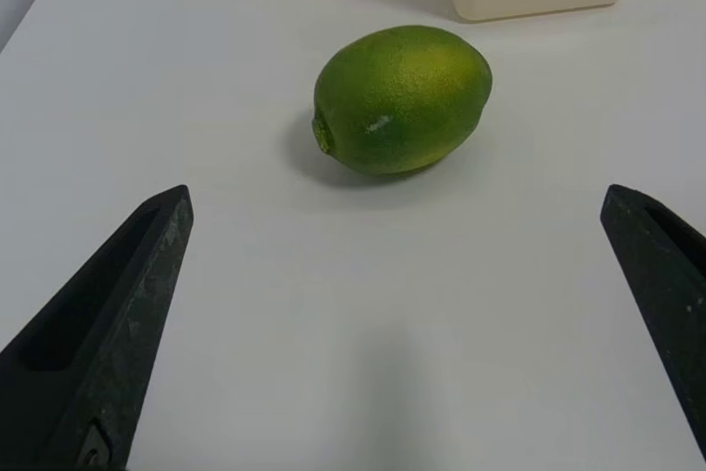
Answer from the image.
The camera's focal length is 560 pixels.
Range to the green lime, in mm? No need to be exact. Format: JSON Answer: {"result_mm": 252}
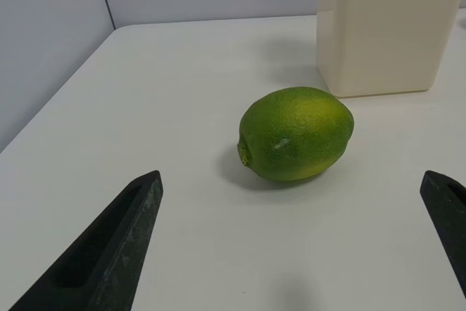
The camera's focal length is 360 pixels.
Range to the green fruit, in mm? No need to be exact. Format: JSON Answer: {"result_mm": 246}
